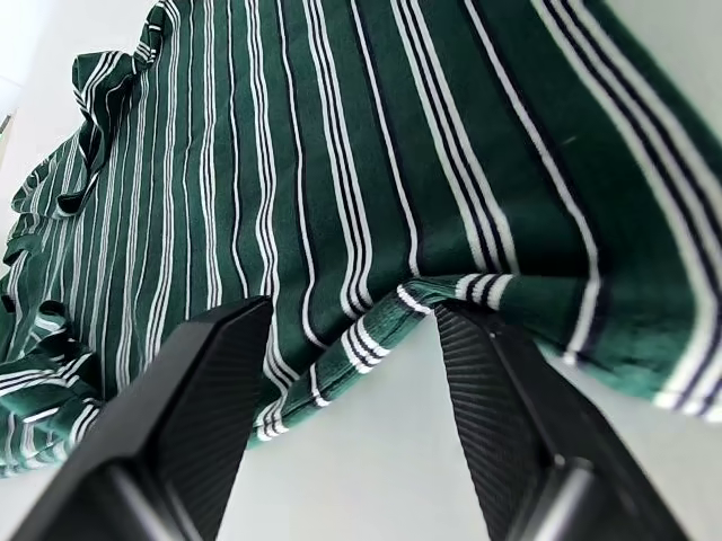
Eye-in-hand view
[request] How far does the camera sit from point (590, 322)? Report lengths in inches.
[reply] 3.2 in
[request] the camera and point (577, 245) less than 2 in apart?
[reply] no
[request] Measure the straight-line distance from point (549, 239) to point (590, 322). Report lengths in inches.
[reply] 0.9 in
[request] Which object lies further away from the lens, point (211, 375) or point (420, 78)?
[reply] point (420, 78)
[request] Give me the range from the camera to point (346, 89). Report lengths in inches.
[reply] 5.8 in
